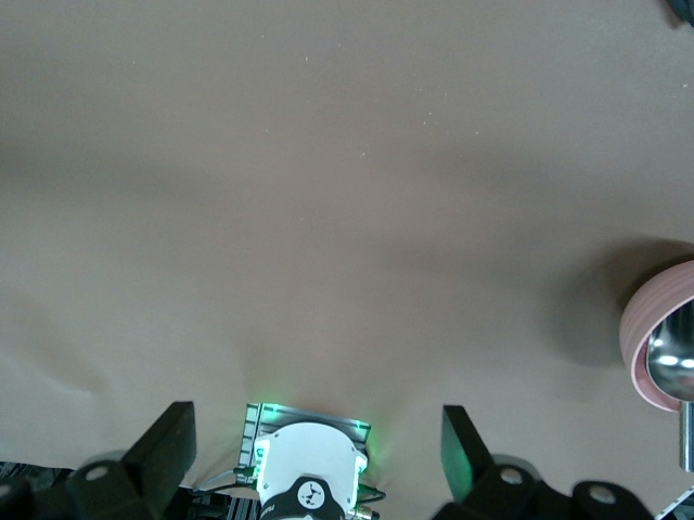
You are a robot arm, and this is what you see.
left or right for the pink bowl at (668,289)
right
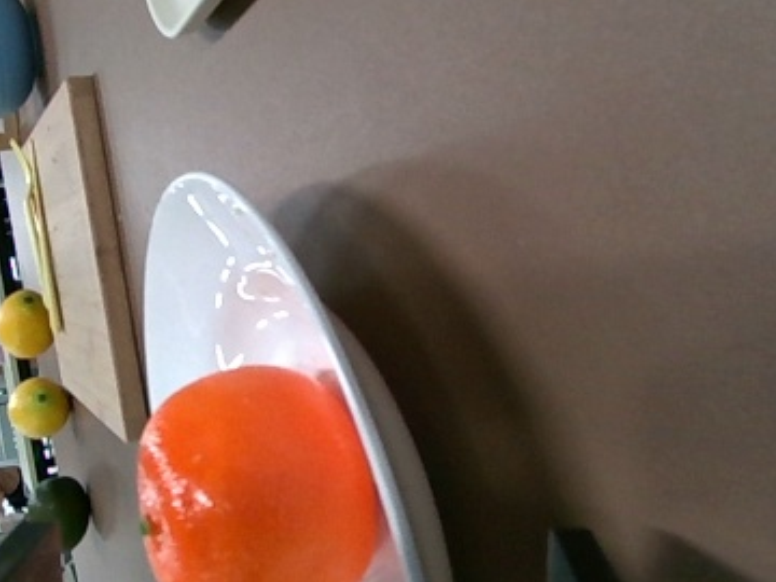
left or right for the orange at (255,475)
left
